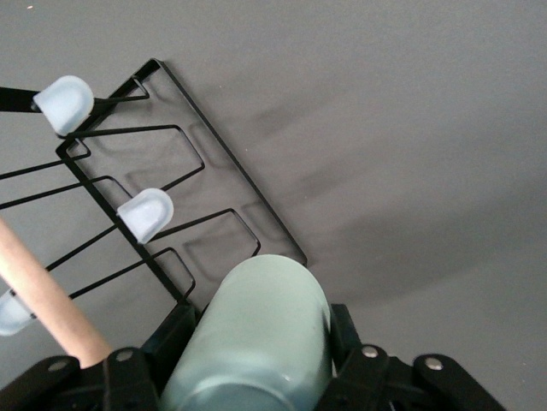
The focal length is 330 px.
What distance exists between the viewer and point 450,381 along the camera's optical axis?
0.313ft

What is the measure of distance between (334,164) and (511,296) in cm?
20.8

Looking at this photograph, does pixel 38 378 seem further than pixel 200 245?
No

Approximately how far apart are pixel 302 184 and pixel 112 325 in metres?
0.254

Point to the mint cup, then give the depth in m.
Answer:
(256, 329), 0.123 m

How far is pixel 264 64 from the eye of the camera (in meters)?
0.280

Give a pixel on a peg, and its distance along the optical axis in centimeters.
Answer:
(146, 215), 15.4 centimeters

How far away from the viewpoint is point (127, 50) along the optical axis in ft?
0.943

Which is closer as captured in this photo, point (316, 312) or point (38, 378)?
point (38, 378)

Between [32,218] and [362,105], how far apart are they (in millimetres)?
338

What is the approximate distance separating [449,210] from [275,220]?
15.7 centimetres

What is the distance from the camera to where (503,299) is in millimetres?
308

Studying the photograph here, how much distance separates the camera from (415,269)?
30.9 cm

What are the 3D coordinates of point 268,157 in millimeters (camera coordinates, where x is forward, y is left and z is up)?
(298, 6, 44)

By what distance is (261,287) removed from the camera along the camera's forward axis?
0.514ft

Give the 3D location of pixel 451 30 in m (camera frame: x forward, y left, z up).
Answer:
(0.261, -0.140, 0.140)

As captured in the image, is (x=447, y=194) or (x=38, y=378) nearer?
(x=38, y=378)

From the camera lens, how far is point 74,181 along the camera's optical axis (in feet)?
1.046

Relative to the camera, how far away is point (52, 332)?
0.481 ft
